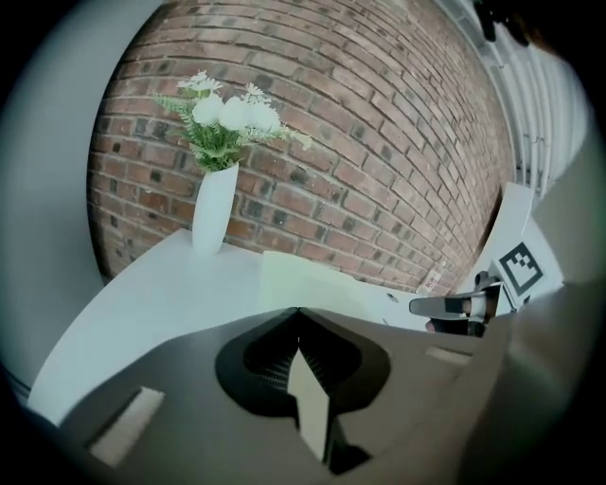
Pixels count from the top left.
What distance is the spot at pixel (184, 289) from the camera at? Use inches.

7.7

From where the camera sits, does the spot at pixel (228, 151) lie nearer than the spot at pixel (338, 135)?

Yes.

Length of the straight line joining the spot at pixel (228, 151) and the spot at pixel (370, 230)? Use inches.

16.7

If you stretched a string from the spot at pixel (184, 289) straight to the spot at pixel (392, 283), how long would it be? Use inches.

28.9

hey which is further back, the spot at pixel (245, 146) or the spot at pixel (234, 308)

spot at pixel (245, 146)

